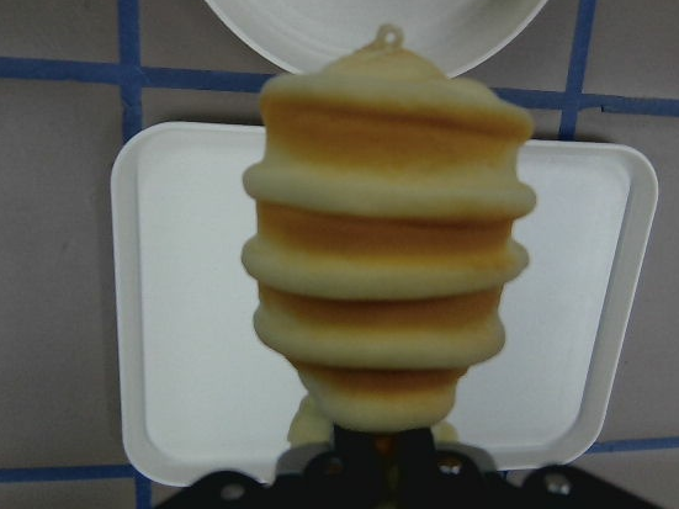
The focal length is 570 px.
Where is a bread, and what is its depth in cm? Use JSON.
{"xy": [382, 255], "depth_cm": 12.4}
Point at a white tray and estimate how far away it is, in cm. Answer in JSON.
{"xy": [210, 398], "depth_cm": 34.6}
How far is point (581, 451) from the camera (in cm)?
39.2
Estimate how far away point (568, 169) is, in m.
0.34
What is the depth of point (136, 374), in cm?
33.2
